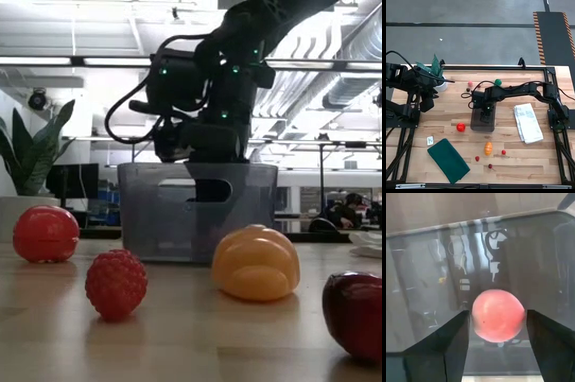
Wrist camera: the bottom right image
the open tupperware at (x=392, y=298) lateral side: left
measured depth of the open tupperware at (x=392, y=298) (inches): 5.5
